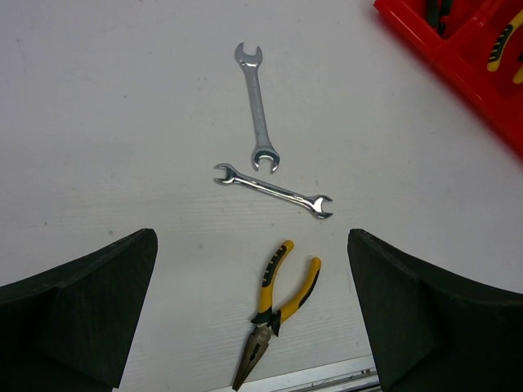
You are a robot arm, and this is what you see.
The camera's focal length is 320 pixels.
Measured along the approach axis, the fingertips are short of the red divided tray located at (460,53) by 34.6 cm.
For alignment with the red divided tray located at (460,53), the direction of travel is right.
